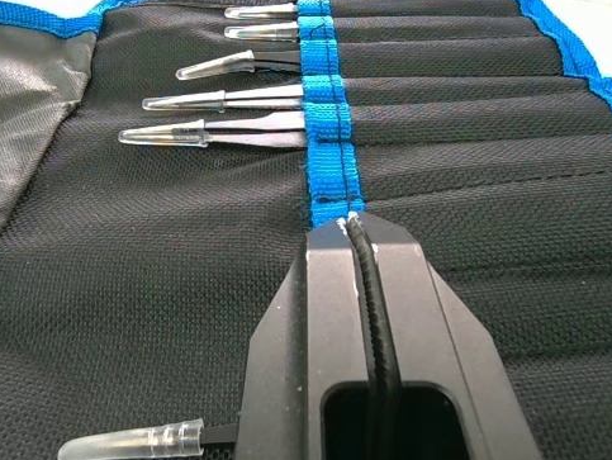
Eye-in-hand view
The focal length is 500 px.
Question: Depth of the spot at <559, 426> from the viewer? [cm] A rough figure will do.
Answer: roughly 10 centimeters

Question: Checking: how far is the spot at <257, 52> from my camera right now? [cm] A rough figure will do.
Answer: roughly 17 centimeters

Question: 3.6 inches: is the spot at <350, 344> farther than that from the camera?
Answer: nope

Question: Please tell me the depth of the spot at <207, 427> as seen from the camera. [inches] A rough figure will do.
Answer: roughly 4 inches

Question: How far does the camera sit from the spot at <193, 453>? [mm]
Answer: roughly 92 millimeters

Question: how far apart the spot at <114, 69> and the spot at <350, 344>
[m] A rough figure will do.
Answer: roughly 0.15 meters

